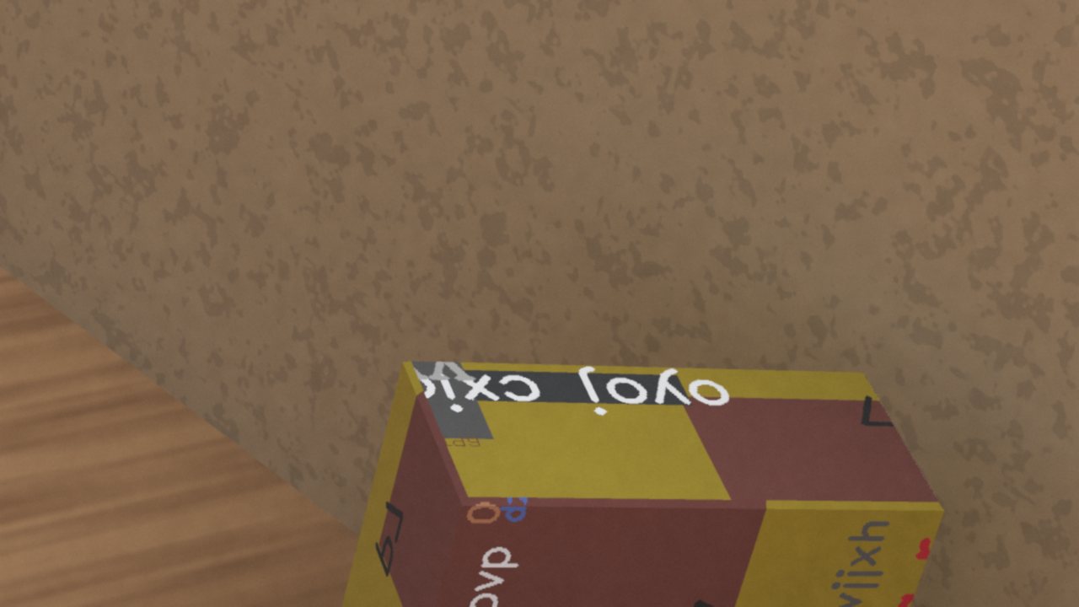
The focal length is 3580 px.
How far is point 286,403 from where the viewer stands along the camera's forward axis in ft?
1.950

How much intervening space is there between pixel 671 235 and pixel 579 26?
0.111 ft

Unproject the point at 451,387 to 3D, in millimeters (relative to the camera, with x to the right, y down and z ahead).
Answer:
(-12, 11, 468)

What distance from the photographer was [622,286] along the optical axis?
537 mm

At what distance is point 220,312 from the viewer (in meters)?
0.599

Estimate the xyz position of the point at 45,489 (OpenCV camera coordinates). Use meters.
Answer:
(-0.080, 0.030, 0.583)

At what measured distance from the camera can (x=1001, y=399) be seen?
49.6cm

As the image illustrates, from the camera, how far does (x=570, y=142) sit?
53.6cm

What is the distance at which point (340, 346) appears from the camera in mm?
582

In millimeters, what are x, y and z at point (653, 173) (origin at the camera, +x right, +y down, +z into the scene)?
(17, -19, 526)

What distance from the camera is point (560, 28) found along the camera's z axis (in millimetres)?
530

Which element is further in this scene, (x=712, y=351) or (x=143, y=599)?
(x=143, y=599)

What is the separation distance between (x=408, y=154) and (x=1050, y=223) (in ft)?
0.389

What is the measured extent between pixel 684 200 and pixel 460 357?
0.057 m

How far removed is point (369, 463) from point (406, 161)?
0.180 ft

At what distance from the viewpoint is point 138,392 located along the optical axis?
61.2 centimetres

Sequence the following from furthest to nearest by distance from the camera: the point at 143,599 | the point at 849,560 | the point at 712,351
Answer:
the point at 143,599 > the point at 712,351 > the point at 849,560

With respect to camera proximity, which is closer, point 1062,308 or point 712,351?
point 1062,308

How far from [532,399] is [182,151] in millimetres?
142

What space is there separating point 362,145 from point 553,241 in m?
0.040

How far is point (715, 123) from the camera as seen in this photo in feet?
1.693

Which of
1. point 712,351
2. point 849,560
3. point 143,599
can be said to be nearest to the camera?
point 849,560

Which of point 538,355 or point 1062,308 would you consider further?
point 538,355
